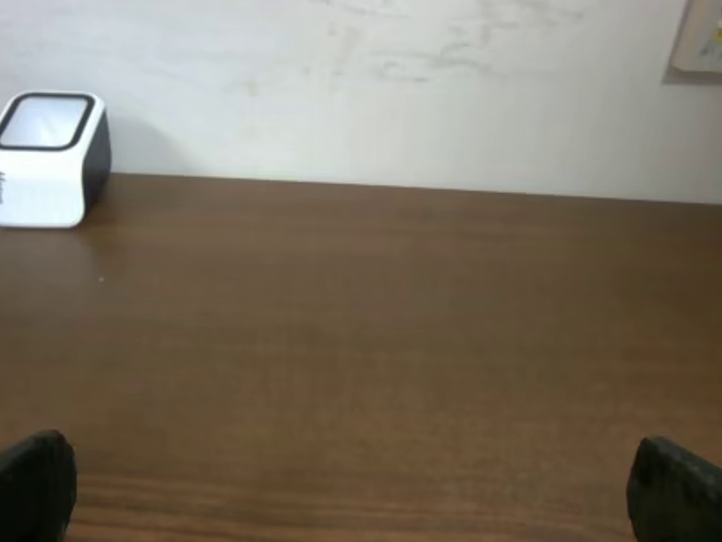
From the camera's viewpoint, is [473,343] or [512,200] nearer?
[473,343]

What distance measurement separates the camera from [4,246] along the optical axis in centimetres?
47.2

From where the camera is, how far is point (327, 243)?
20.16 inches

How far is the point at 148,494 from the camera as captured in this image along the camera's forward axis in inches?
11.13

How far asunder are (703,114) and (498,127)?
217mm

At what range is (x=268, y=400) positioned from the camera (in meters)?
0.34

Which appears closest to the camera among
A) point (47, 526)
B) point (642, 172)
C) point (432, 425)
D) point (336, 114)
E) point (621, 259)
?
point (47, 526)

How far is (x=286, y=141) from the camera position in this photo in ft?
2.00

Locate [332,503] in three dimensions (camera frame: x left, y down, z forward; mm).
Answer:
(14, 114, 286)

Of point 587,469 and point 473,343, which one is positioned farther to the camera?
point 473,343

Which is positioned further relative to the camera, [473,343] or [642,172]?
[642,172]

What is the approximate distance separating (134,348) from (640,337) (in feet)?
1.16

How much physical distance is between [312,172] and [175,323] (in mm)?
281

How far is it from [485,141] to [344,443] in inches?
15.91

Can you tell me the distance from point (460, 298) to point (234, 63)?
1.071ft

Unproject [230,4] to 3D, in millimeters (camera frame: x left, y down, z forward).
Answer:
(124, -254, 537)

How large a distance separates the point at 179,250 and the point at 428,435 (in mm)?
271

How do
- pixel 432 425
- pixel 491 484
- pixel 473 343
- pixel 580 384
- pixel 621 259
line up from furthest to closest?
pixel 621 259
pixel 473 343
pixel 580 384
pixel 432 425
pixel 491 484

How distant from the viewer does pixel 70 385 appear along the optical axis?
1.120 feet

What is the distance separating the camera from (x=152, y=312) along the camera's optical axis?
409mm

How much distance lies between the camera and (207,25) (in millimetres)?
546

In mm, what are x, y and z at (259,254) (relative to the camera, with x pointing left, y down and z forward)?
(86, -15, 488)

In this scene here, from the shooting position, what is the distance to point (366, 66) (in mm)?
572
